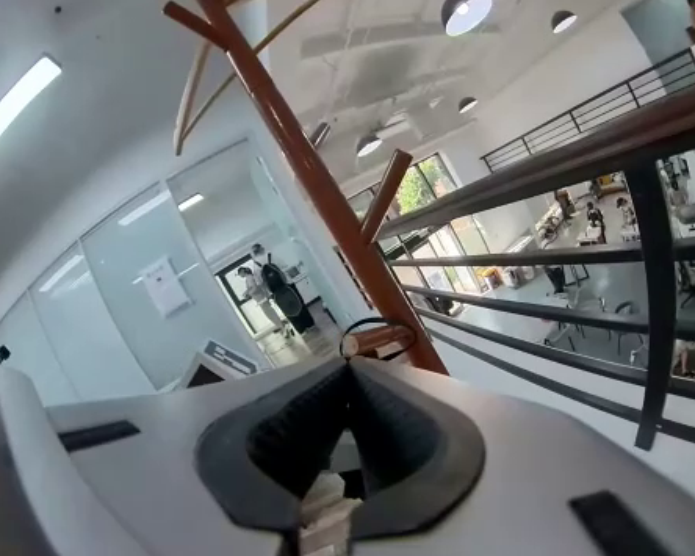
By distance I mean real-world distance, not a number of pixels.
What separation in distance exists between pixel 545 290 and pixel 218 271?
596.5 cm

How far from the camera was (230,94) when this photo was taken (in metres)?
1.813

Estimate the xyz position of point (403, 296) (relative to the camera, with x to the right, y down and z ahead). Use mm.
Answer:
(58, 20, 247)

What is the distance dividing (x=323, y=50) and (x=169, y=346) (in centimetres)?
389.4

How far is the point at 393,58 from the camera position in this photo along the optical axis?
9.589 feet

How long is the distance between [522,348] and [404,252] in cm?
501.7

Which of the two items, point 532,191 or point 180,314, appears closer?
point 532,191

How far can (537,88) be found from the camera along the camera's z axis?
3084mm

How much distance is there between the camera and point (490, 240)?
17.157ft

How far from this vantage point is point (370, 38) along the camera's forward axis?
2.333 metres

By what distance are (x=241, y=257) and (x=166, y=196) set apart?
1.837m

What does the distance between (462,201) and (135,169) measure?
107.21 inches

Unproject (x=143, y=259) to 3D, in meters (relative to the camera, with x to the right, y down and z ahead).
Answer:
(-1.898, -0.114, 1.810)

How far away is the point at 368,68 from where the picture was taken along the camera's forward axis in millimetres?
2946

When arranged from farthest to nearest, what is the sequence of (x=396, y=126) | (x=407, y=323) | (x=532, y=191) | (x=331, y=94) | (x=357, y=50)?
1. (x=396, y=126)
2. (x=331, y=94)
3. (x=357, y=50)
4. (x=532, y=191)
5. (x=407, y=323)

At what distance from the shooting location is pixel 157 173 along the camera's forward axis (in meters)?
1.734

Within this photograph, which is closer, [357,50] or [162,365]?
[162,365]

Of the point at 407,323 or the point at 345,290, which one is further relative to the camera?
the point at 345,290

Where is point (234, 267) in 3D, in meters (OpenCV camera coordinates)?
(-1.866, -0.146, 3.692)

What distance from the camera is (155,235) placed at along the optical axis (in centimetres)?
183.3

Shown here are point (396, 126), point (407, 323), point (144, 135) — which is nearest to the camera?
point (407, 323)

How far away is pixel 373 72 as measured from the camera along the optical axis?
310.5cm

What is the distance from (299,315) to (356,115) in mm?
4073
